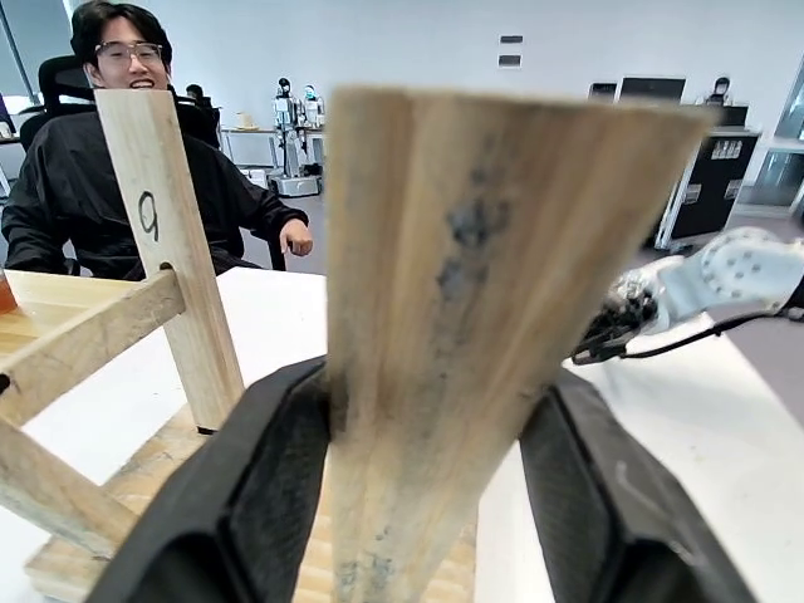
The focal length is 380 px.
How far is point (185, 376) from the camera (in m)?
0.27
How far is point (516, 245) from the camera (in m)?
0.06
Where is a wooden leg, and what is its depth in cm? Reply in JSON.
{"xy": [141, 126], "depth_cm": 19.3}
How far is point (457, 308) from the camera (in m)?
0.06
